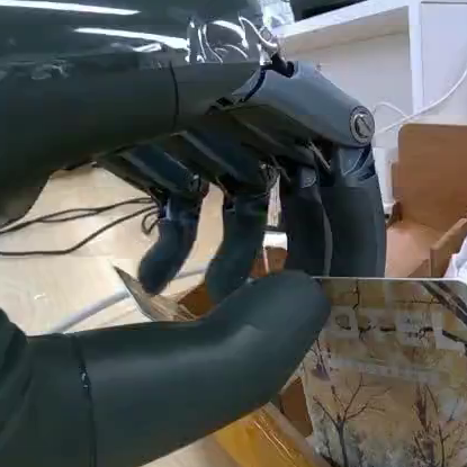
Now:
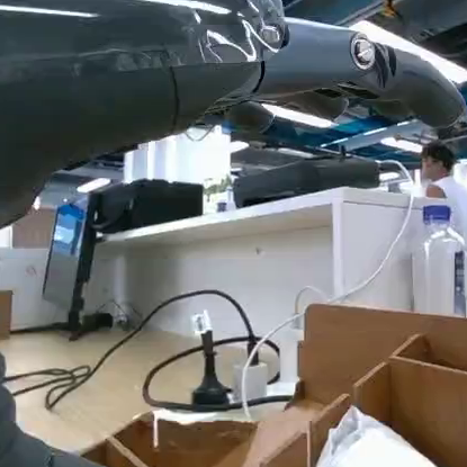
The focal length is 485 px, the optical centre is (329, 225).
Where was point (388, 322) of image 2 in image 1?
out of view
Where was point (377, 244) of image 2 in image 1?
[458, 50]
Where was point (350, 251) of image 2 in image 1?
[429, 60]
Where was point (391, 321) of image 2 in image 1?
out of view
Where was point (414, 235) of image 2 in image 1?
out of view
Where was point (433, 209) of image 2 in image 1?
out of view
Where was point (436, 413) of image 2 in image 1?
out of view
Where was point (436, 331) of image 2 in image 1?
out of view
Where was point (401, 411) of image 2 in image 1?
out of view
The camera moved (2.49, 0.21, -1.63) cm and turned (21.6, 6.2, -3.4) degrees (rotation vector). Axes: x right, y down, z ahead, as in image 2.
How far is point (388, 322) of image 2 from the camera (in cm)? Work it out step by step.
Match in image 1: out of view, so can't triangulate
Depth ≈ 25.0 cm
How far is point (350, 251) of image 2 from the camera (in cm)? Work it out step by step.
Match in image 1: (429, 60)
Lens distortion: small
Without the rotation = (429, 60) rotated by (-21.6, -6.2, 3.4) degrees = (375, 254)
Disparity in x = 375 − 350 = 25 px
Pixels from centre = 375 − 329 = 46 px
Depth = (focal length × move right − pixels from centre × move ahead) / disparity = (485 × 2.49 − 46 × (-1.63)) / 25 = (1207.65 − (-74.98)) / 25 = 1282.63 / 25 = 51.3 cm
